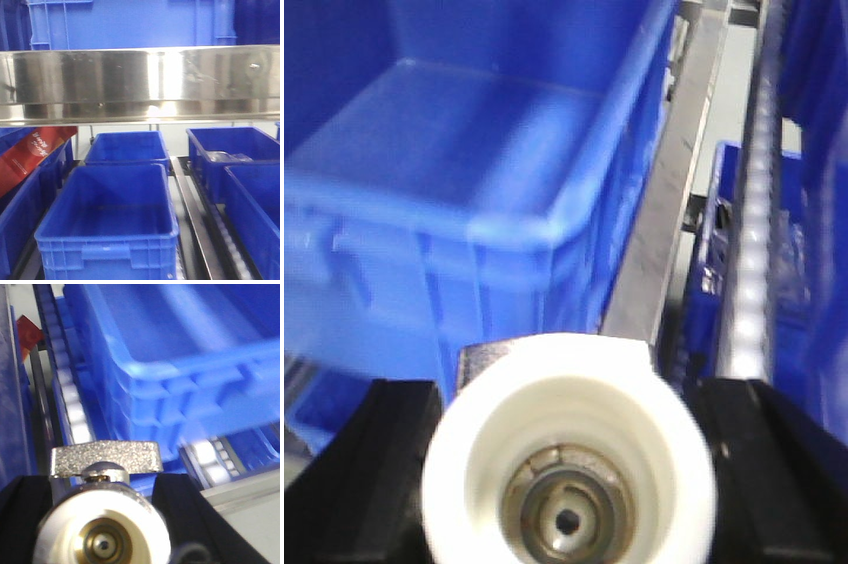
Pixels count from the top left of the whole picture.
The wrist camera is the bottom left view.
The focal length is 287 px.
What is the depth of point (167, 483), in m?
0.098
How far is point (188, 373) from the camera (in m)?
0.216
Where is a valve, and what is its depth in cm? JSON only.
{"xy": [102, 535], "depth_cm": 8.5}
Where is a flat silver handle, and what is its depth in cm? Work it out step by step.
Position in the image: (102, 457)
Edges: (51, 460), (159, 455)
Apparent size = √((159 - 51)² + (460 - 455)²) = 108 px
Real size ≈ 4.7 cm
Depth = focal length × real size / apparent size = 287 × 4.7 / 108 = 12.5 cm
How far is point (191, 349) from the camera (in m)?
0.461
